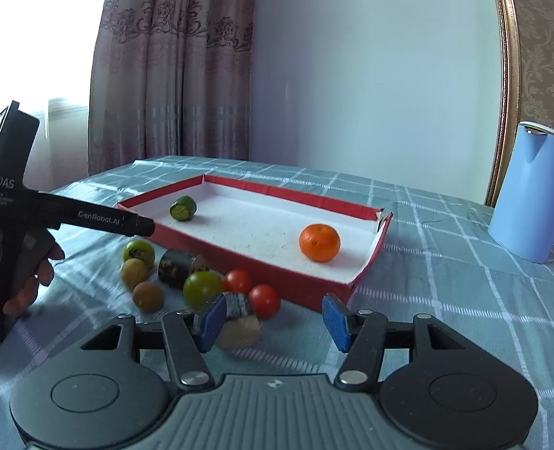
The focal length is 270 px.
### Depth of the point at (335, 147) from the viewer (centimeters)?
approximately 121.1 cm

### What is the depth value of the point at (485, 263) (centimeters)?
approximately 29.3 cm

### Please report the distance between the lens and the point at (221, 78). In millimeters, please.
approximately 1214 mm

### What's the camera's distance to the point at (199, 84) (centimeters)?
approximately 105.9 cm

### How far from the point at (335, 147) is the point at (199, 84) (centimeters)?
approximately 68.8 cm

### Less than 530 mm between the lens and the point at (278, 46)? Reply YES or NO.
NO

